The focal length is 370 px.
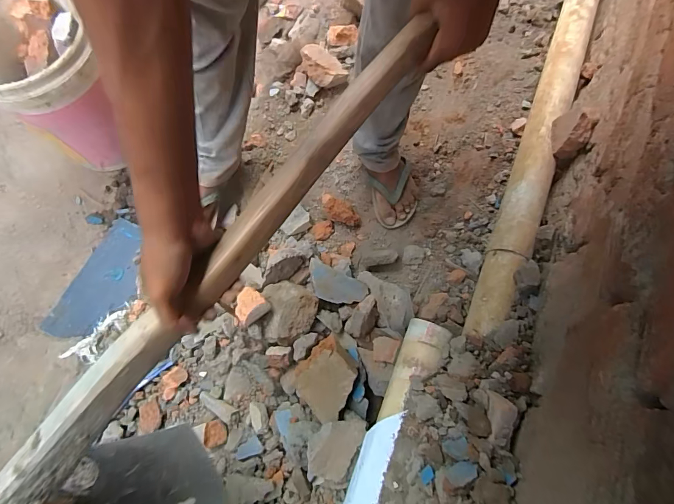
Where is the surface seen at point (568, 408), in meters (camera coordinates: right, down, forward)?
(0.269, 0.183, 0.431)

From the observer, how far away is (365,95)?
38.9 centimetres

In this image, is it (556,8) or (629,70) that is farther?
(556,8)

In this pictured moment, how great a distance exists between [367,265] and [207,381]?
42.1 centimetres

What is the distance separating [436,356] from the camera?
0.59 meters

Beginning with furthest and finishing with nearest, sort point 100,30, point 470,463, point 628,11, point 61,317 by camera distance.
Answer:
point 61,317, point 628,11, point 470,463, point 100,30

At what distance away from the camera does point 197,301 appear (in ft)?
1.26

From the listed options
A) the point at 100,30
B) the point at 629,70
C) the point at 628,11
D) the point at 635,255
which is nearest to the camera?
the point at 100,30

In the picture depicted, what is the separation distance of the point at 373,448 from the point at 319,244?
0.46 meters

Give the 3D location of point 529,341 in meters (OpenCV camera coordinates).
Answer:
(0.300, 0.140, 0.579)

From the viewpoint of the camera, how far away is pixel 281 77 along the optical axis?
103.7cm

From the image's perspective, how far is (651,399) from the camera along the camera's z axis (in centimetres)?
32.2

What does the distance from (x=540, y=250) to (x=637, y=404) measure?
37.4cm

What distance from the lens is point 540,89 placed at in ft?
2.60

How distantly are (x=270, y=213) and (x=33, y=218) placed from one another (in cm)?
103.9

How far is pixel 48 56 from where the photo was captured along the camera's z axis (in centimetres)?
82.2

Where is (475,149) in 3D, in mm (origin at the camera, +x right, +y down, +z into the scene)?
(353, -261, 951)

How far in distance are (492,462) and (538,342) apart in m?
0.19

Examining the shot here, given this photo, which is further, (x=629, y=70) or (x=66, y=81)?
(x=66, y=81)

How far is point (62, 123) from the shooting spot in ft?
3.10

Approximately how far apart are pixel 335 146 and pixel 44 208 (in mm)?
1082

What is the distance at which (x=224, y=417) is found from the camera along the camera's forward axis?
0.73 metres

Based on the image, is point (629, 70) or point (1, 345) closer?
point (629, 70)
